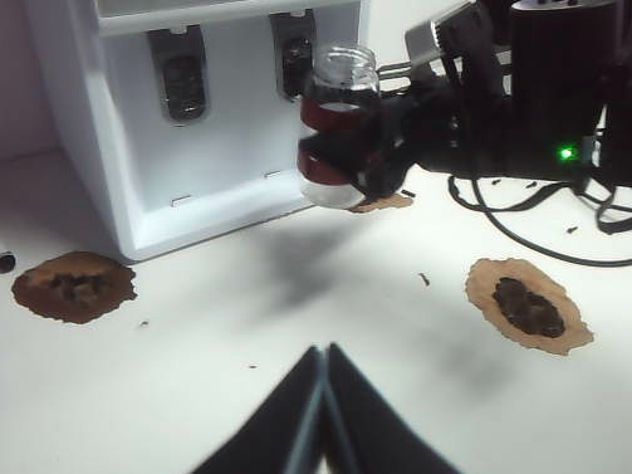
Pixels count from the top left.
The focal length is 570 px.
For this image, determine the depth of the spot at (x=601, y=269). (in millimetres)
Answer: approximately 533 mm
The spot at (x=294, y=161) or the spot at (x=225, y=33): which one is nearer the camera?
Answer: the spot at (x=225, y=33)
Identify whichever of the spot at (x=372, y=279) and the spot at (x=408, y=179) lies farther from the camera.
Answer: the spot at (x=408, y=179)
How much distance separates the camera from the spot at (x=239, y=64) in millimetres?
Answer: approximately 511 mm
